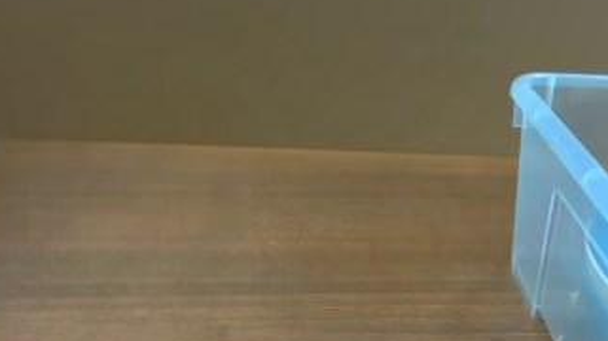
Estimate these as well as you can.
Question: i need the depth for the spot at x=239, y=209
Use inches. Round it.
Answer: 20 in

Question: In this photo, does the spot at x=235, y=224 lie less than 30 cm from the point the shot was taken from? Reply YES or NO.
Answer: NO

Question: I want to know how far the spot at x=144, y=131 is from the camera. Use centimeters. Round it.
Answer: 64 cm

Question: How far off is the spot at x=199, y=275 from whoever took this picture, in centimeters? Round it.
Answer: 43 cm

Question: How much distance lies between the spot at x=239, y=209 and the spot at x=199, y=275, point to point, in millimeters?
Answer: 96 mm

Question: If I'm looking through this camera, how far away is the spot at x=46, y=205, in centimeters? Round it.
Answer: 53 cm

